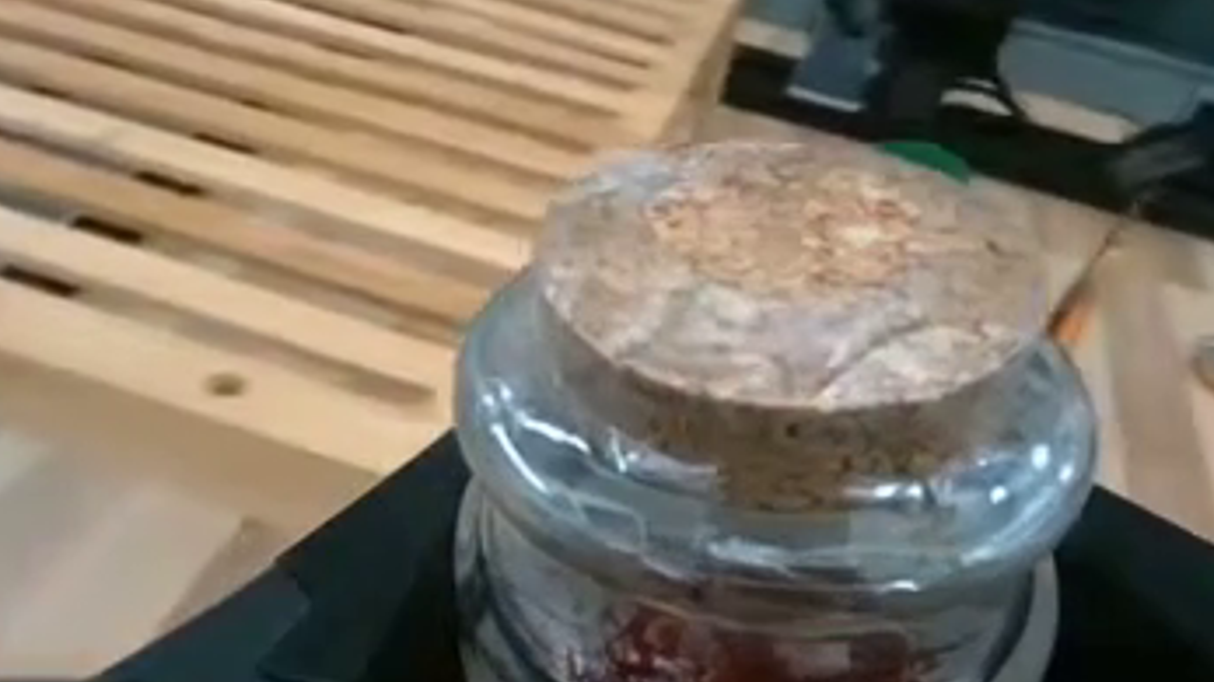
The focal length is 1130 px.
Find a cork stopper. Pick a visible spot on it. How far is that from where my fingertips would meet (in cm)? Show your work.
Where the fingertips would meet: at (691, 479), depth ≈ 11.0 cm
Cork stopper: at (792, 288), depth ≈ 7.0 cm
Ahead = object depth − fingertip depth = 7.0 − 11.0 = -4.0 cm
Right of the fingertips ≈ 0.3 cm
Down from the fingertips ≈ -1.9 cm
Distance = √(ahead² + right² + down²) = √((-4.0)² + 0.3² + (-1.9)²) = 4.4 cm
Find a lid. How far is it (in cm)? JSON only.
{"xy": [774, 393], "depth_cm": 6.3}
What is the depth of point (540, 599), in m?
0.072
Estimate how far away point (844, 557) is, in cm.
6.4
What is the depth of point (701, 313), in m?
0.068
